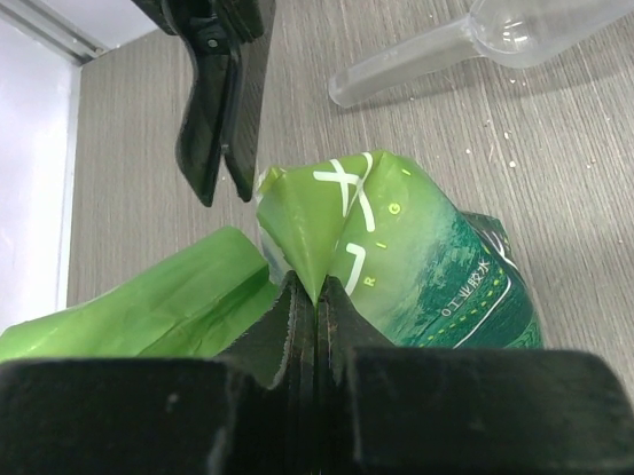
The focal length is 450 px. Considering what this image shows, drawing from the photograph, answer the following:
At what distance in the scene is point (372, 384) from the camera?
0.117 ft

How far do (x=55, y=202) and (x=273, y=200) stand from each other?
1.487ft

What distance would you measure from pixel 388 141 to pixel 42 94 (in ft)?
1.36

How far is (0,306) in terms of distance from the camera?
0.43 metres

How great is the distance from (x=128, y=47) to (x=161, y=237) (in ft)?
0.77

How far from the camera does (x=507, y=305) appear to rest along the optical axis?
17.9 cm

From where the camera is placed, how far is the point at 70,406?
32 mm

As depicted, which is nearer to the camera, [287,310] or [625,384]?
[287,310]

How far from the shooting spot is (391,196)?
6.12 inches

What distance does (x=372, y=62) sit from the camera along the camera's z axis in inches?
12.76

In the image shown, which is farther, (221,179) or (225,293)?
(221,179)

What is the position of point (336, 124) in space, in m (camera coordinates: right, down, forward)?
(0.016, -0.091, 0.360)

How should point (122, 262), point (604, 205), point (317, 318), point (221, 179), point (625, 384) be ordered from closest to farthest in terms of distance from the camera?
point (317, 318) → point (625, 384) → point (604, 205) → point (221, 179) → point (122, 262)

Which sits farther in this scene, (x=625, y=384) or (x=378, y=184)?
(x=625, y=384)

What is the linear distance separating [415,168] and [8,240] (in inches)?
17.49

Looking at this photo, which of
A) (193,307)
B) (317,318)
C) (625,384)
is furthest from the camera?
(625,384)

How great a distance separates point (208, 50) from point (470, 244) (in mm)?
111

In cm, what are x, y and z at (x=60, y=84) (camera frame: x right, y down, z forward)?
(-30.6, -18.3, 53.4)

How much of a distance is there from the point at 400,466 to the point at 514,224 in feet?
0.94

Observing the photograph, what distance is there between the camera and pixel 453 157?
314mm

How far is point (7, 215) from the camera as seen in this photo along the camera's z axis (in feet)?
1.48

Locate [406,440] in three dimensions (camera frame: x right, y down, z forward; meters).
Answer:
(0.006, 0.014, 0.031)

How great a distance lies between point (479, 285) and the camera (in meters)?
0.17
